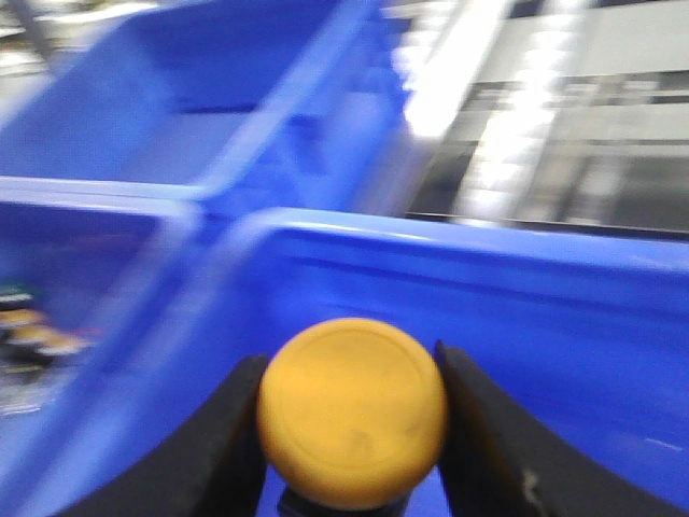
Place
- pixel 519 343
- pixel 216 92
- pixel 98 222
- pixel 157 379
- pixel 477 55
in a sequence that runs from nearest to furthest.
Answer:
pixel 157 379 → pixel 519 343 → pixel 98 222 → pixel 477 55 → pixel 216 92

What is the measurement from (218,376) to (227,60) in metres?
0.517

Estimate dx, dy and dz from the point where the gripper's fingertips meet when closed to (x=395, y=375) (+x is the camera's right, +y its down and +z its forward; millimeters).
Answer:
(7, -7, -15)

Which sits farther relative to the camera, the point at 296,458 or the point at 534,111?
the point at 534,111

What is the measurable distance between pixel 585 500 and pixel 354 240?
226mm

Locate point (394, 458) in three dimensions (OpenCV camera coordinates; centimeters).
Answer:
(0.9, 3.7, 9.3)

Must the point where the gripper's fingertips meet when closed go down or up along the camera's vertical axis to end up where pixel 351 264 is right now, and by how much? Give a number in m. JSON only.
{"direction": "up", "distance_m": 0.021}

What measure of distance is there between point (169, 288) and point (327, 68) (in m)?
0.232

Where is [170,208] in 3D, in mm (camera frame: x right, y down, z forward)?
(-116, -26, 361)

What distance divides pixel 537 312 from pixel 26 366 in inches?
18.57

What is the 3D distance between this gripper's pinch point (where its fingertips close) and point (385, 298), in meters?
0.204

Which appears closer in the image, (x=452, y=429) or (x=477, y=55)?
(x=452, y=429)

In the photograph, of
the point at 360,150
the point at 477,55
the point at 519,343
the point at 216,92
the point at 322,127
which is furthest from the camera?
the point at 216,92

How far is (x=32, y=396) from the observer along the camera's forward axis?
0.482 meters

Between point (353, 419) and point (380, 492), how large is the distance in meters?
0.013

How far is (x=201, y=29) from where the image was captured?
0.677 m

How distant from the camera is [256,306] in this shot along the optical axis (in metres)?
0.321

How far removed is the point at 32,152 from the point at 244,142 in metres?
0.413

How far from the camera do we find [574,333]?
268 millimetres

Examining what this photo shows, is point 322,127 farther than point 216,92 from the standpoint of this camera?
No

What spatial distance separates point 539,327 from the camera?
277 millimetres

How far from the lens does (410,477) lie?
93 millimetres

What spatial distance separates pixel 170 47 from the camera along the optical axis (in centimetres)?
72.8

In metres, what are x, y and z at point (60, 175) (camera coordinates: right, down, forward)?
(-0.364, -0.092, 0.694)

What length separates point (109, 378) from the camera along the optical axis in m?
0.301

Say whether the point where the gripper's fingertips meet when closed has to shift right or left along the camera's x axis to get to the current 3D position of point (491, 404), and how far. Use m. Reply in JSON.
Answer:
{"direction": "right", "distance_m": 0.022}

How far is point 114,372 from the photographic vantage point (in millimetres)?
305
